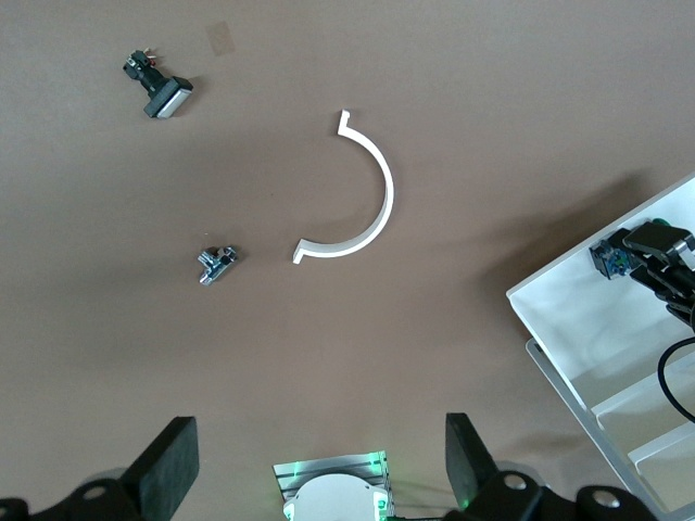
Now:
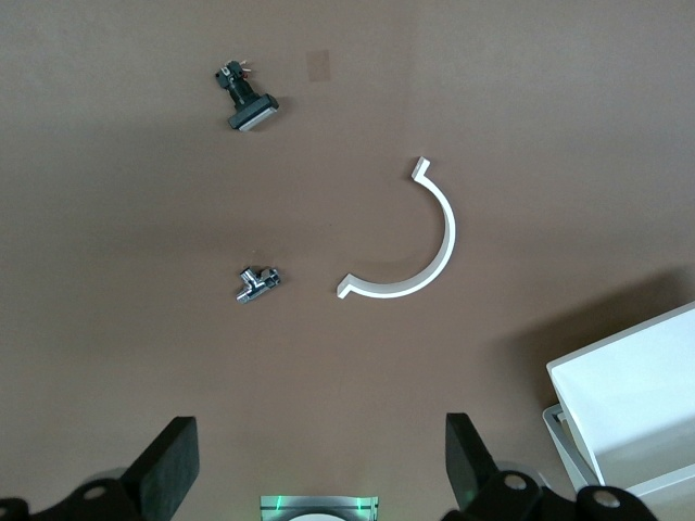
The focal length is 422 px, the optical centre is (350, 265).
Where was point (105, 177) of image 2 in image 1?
[51, 188]
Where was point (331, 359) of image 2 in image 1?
[306, 325]
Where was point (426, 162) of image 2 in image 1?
[346, 113]
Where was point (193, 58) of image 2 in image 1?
[100, 55]
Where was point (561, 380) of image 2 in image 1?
[522, 306]
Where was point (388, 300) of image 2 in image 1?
[344, 257]
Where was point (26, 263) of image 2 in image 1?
[2, 282]
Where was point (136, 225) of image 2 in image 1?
[91, 228]
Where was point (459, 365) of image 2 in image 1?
[432, 310]
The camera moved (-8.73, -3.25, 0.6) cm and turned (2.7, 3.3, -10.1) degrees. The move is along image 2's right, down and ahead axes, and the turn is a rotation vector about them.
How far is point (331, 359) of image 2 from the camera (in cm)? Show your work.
Match in image 1: (306, 325)
Lens distortion: small
Without the rotation = (306, 325) rotated by (-2.7, -3.3, 10.1) degrees = (269, 335)
Disparity in x = 269 - 331 = -62 px
Pixels from centre = 269 - 350 = -81 px
Depth = (focal length · move right - pixels from centre · move ahead) / disparity = (422 · (-8.73) - (-81) · 0.6) / (-62) = (-3684.06 - (-48.6)) / (-62) = -3635.46 / (-62) = 58.6 cm
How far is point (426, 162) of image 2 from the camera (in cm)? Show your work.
Match in image 1: (346, 113)
Lens distortion: small
Without the rotation = (346, 113) rotated by (-2.7, -3.3, 10.1) degrees = (347, 134)
Disparity in x = 347 - 426 = -79 px
Pixels from centre = 347 - 350 = -3 px
Depth = (focal length · move right - pixels from centre · move ahead) / disparity = (422 · (-8.73) - (-3) · 0.6) / (-79) = (-3684.06 - (-1.8)) / (-79) = -3682.26 / (-79) = 46.6 cm
